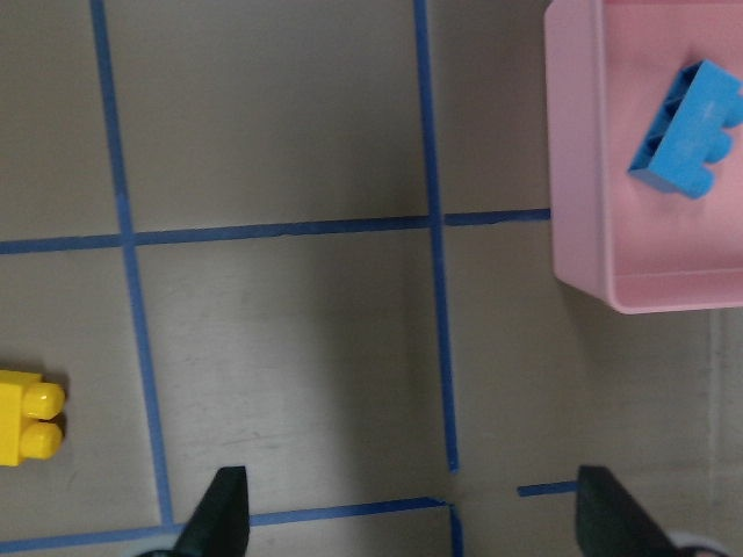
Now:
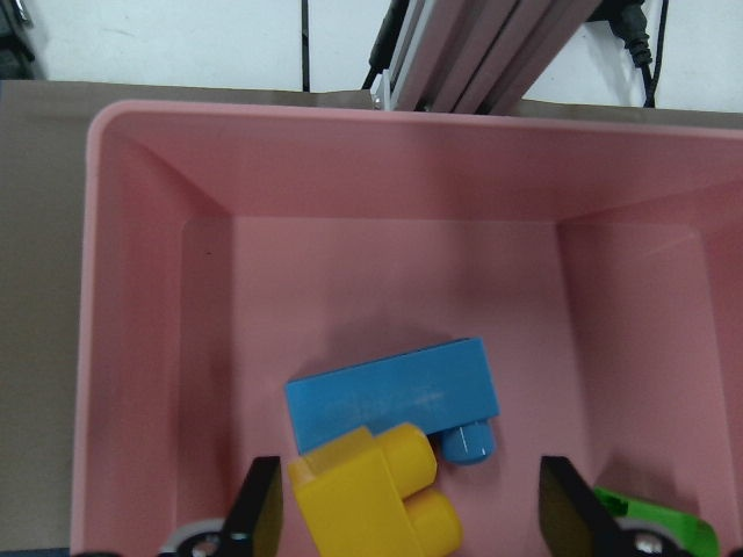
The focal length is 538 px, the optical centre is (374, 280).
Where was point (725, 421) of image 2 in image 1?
out of view
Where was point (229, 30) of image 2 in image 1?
out of view
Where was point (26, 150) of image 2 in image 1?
out of view
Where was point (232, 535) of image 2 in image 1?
on the gripper
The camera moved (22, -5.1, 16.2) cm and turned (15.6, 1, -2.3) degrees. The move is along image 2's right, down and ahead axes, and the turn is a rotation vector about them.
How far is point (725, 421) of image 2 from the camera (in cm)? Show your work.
Same point in image 1: out of view, so can't triangulate
Depth by eye ≈ 32.2 cm
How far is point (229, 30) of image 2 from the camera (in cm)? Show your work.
Same point in image 1: out of view, so can't triangulate
Depth by eye ≈ 37.5 cm
